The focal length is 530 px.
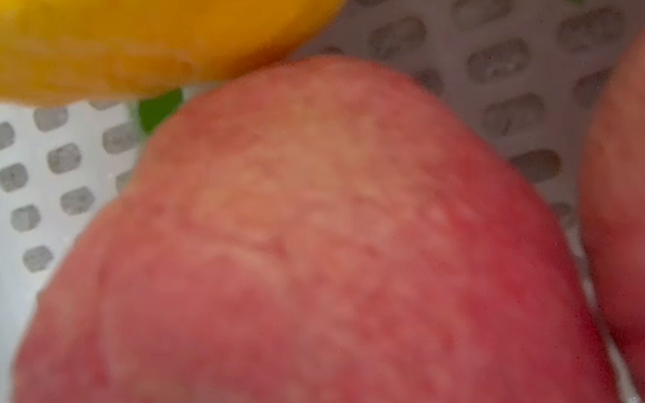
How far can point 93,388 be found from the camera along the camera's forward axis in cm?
6.2

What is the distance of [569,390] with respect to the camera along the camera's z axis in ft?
0.21

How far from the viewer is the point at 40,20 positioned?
0.188ft

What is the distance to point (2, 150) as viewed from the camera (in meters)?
0.13

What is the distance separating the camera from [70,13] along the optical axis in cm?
5.7

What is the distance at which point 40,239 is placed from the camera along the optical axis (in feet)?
0.43

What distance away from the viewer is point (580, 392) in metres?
0.06
